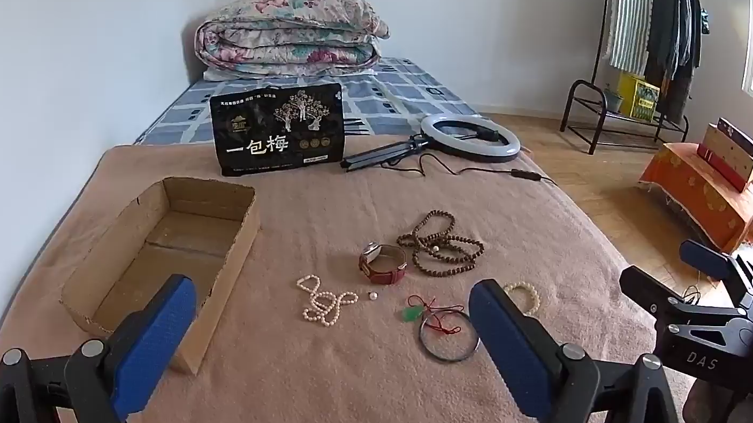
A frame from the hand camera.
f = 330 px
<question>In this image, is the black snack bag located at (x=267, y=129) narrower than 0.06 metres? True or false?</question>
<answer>False.</answer>
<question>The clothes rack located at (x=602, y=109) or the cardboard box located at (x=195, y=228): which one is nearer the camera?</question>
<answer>The cardboard box.</answer>
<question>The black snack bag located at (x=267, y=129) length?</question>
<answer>23.5 centimetres.</answer>
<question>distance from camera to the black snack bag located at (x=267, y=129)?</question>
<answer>57.2 centimetres.</answer>
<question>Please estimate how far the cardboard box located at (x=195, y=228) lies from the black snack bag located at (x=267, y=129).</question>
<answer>21.9 centimetres.</answer>
